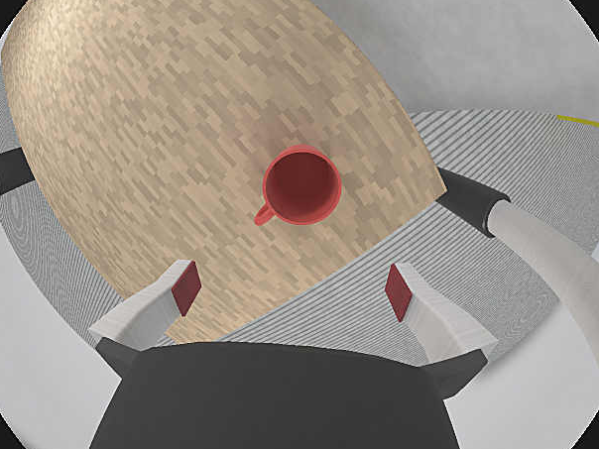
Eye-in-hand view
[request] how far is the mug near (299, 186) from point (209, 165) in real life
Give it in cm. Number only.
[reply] 13
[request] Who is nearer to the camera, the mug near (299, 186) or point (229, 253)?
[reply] mug near (299, 186)
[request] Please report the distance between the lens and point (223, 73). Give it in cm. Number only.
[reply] 23
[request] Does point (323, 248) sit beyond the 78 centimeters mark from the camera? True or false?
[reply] false
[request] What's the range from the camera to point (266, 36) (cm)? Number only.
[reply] 21
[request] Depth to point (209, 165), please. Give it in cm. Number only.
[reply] 28
